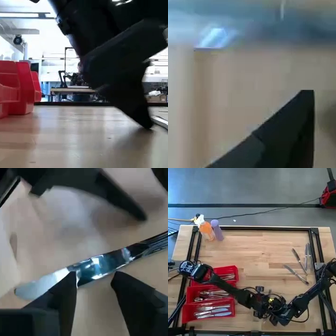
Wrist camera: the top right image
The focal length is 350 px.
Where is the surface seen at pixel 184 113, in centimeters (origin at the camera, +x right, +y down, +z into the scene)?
(-2.1, 0.9, 11.9)

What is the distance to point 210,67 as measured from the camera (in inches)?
4.57

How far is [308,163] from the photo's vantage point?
0.293ft

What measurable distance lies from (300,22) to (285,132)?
1.72 inches

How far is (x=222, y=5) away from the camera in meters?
0.116

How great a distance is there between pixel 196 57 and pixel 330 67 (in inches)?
1.75

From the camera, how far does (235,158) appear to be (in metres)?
0.066

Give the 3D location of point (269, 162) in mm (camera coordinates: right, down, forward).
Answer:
(3, 14, 63)

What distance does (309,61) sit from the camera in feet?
0.341

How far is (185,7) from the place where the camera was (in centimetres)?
12.0

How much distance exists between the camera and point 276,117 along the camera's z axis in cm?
8.4

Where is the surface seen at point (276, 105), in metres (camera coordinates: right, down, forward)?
(0.008, 0.006, 0.107)

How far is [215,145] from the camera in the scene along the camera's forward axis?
0.115 meters

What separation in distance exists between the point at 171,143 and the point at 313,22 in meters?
0.060

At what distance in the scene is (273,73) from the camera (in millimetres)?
108
